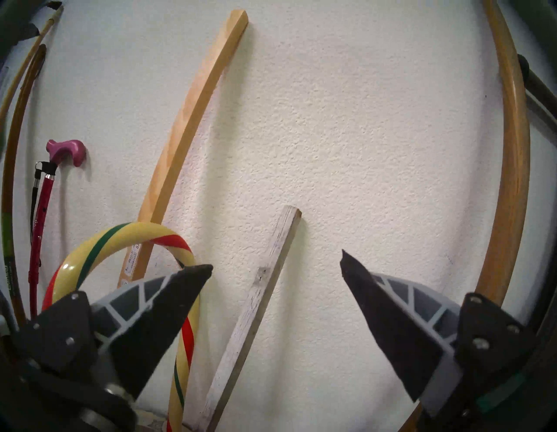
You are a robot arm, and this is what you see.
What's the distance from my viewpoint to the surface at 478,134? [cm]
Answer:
Around 22.4 cm.
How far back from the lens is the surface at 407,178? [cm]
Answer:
24.4 cm or so.
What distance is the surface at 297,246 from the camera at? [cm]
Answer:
Close to 26.9 cm.
